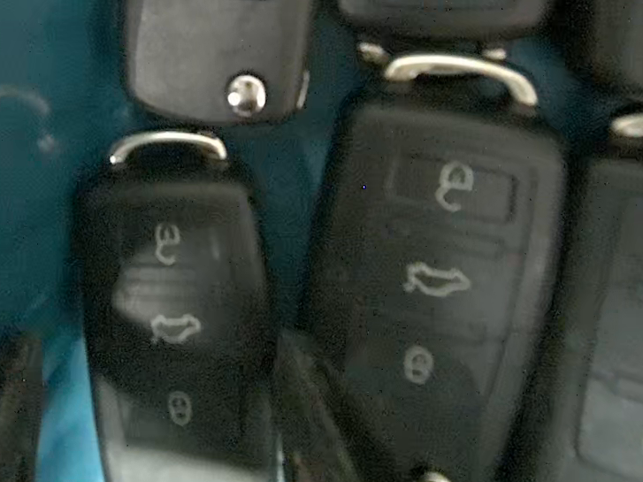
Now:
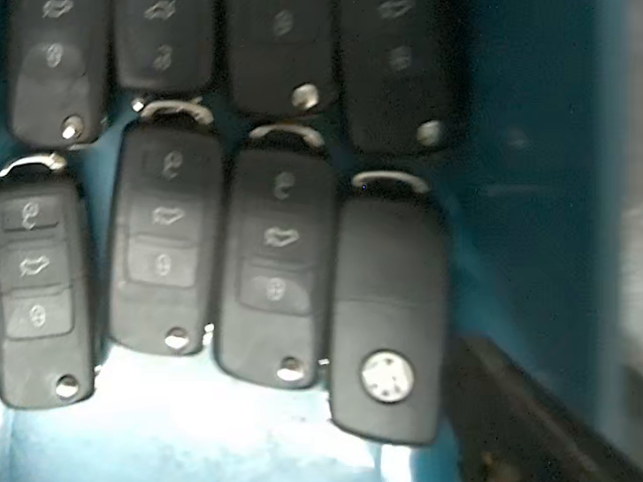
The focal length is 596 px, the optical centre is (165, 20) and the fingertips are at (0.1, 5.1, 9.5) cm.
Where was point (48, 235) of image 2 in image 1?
[199, 279]
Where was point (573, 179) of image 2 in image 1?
out of view
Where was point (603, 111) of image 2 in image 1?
out of view
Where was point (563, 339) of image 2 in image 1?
out of view
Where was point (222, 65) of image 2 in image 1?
out of view
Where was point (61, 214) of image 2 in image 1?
[223, 243]
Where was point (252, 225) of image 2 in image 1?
[621, 317]
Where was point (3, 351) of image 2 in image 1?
[122, 446]
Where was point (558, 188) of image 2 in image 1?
out of view
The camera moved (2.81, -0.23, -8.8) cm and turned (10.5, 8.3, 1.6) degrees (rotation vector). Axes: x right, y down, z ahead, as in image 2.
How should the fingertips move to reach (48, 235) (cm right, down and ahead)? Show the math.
In image 1: (199, 279)
Lens distortion: small
Without the rotation = (199, 279) rotated by (-10.5, -8.3, -1.6) degrees = (121, 422)
Parallax in y = 422 - 235 = 187 px
Pixels from centre = 422 - 20 = 402 px
Depth = (focal length · move down - pixels from centre · move ahead) / parallax = (596 · (-0.23) - 402 · (-8.8)) / 187 = (-137.08 - (-3537.6)) / 187 = 3400.52 / 187 = 18.2 cm
Right of the camera ≈ -3.6 cm
Down from the camera ≈ 6.1 cm
Offset = (right, down, depth) - fingertips = (-3.6, 6.1, 18.2) - (0.1, 5.1, 9.5) = (-3.7, 1.0, 8.7) cm
Is that point where the fingertips would close? no
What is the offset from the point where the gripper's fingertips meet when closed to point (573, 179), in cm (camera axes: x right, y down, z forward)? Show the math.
In image 1: out of view, so can't triangulate
Depth ≈ 12.7 cm
Right of the camera ≈ 8.7 cm
Down from the camera ≈ 3.2 cm
Offset = (right, down, depth) - fingertips = (8.7, 3.2, 12.7) - (0.1, 5.1, 9.5) = (8.6, -1.9, 3.2) cm
Is that point where the fingertips would close? no
